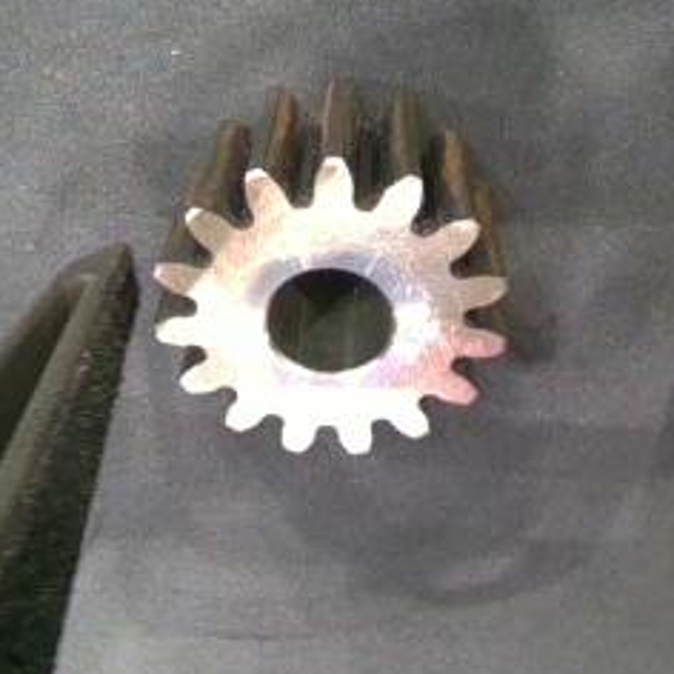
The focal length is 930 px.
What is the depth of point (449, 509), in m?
0.16
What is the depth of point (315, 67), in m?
0.12
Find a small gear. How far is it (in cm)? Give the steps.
Pixel: (332, 255)
Endpoints: (158, 268), (498, 268)
Apparent size = 498 - 158 = 340 px
Actual size: about 3.9 cm
Distance from the camera = focal length * actual size / apparent size = 930 * 3.9 / 340 = 10.7 cm
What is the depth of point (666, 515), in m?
0.16
